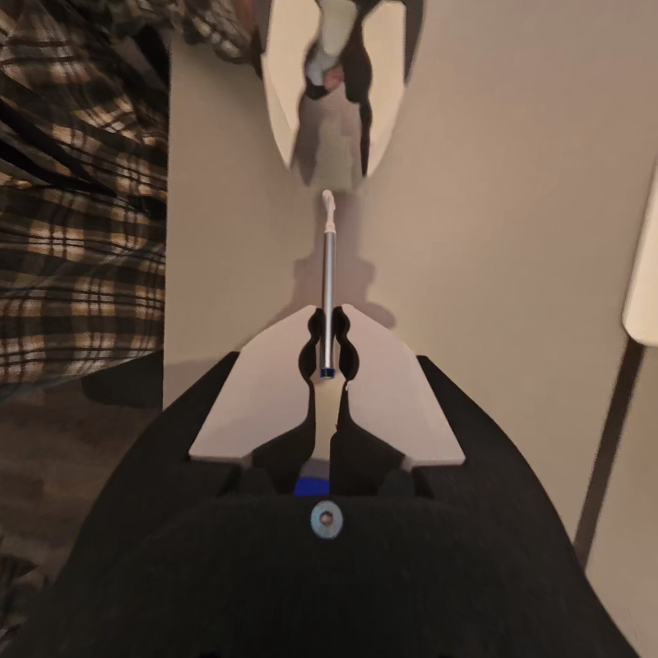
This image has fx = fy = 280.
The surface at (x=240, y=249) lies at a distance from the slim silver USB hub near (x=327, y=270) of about 23.8 centimetres.
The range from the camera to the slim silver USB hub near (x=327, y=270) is 14.9 centimetres.
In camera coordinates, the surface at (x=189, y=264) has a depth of 35.5 centimetres.
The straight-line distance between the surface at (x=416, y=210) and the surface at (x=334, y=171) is 10.8 centimetres.
